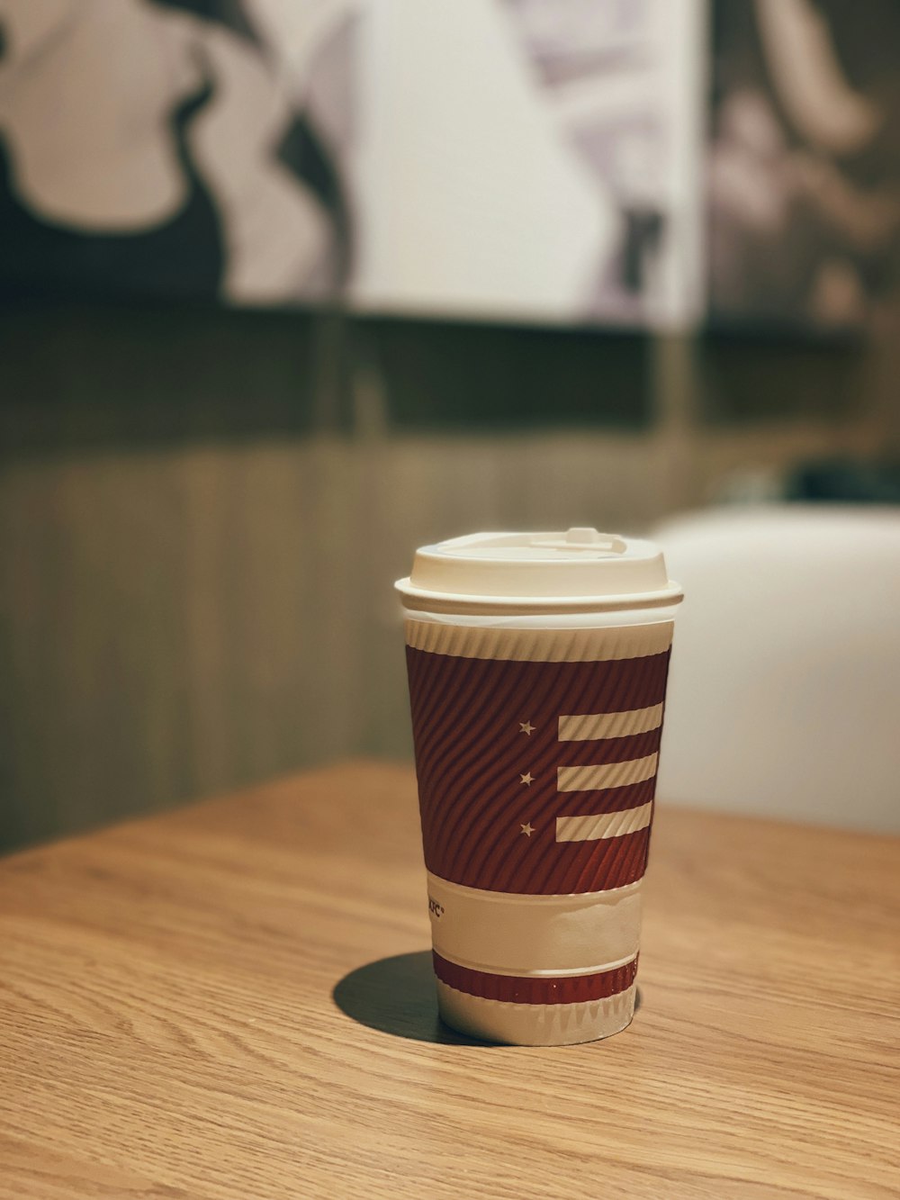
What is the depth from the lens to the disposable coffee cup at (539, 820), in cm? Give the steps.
Edge pixels: (532, 531), (581, 1044)
True span across the line of sight ≈ 18.7 cm
Span in the image = √((581 − 532)² + (1044 − 531)²) = 515 px
Focal length ≈ 1320 px
Distance from the camera = focal length × true span ÷ span in the image = 1320 × 18.7 ÷ 515 = 47.9 cm
